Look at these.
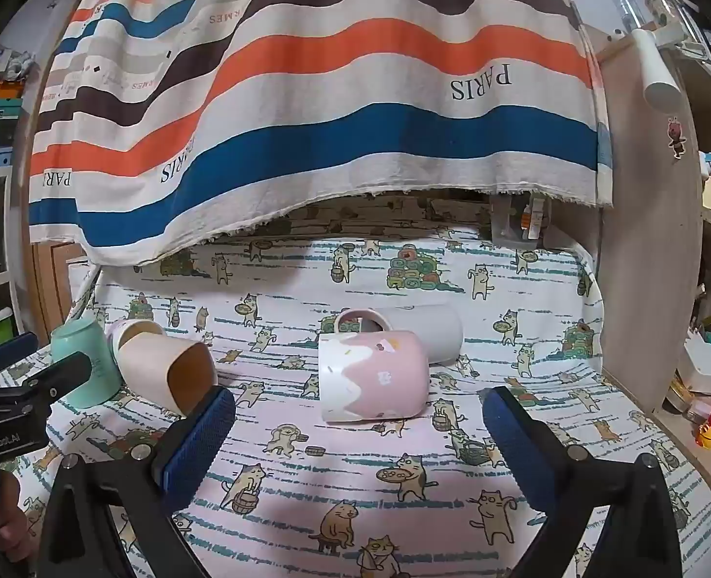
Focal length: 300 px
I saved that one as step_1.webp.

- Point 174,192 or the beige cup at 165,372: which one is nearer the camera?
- The beige cup at 165,372.
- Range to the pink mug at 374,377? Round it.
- Around 23 centimeters.
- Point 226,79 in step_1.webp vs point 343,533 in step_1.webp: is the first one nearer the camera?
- No.
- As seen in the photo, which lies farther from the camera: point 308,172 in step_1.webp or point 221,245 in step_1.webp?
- Point 221,245 in step_1.webp.
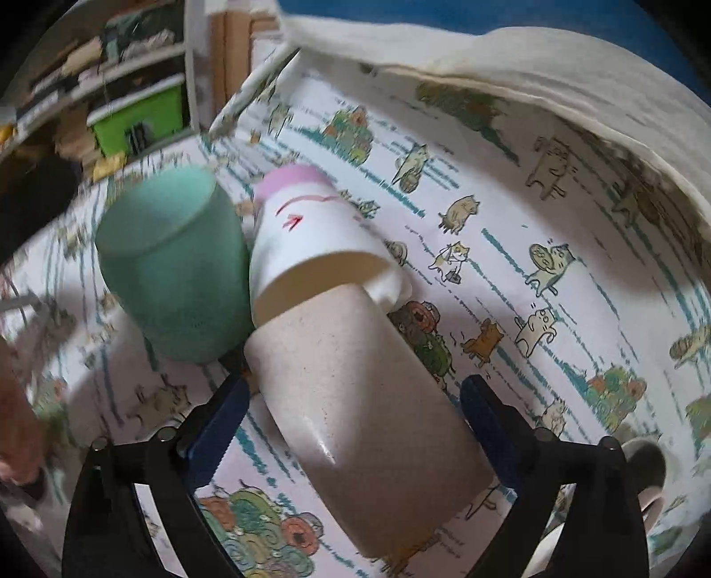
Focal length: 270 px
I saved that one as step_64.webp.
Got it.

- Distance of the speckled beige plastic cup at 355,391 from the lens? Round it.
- Around 9 centimeters.
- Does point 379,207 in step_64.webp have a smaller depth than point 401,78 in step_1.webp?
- Yes.
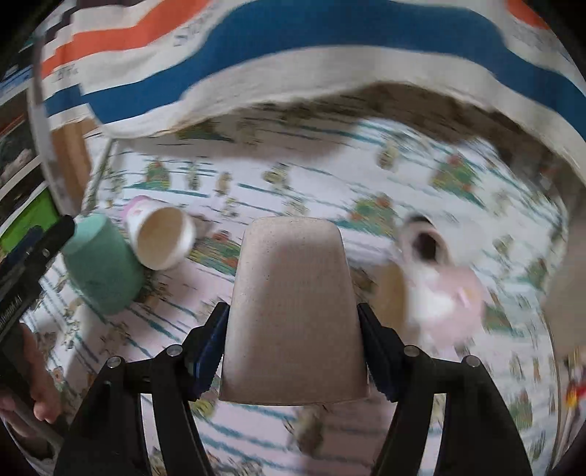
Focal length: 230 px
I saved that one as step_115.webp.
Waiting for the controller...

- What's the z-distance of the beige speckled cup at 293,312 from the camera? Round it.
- Around 9 centimeters.
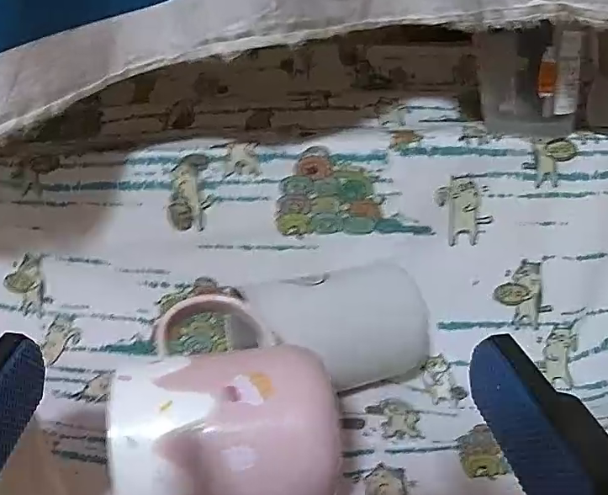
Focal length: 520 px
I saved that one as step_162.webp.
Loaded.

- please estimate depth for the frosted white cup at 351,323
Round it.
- Around 30 centimeters.
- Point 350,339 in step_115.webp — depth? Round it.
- Around 9 centimeters.
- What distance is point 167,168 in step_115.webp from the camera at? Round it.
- Around 35 centimeters.
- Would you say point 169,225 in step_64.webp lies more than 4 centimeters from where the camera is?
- Yes.
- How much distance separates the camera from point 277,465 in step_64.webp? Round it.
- Around 13 centimeters.
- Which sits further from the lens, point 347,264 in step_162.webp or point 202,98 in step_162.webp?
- Point 202,98 in step_162.webp.
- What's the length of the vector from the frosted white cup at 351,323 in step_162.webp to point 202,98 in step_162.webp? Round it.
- Around 27 centimeters.
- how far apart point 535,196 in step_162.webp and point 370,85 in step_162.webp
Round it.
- Around 20 centimeters.
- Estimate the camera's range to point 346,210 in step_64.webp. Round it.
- Around 13 centimeters.
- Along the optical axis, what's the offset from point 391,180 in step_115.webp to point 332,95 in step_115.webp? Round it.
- Around -11 centimeters.
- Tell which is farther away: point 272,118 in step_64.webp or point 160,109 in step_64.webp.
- Point 160,109 in step_64.webp.
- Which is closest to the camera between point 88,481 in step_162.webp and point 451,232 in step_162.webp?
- Point 88,481 in step_162.webp.
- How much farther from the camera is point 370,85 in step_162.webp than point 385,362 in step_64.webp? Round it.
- 37 centimeters.
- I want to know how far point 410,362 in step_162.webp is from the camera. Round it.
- Around 33 centimeters.
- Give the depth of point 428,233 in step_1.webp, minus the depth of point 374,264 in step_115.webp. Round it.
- 20 centimeters.
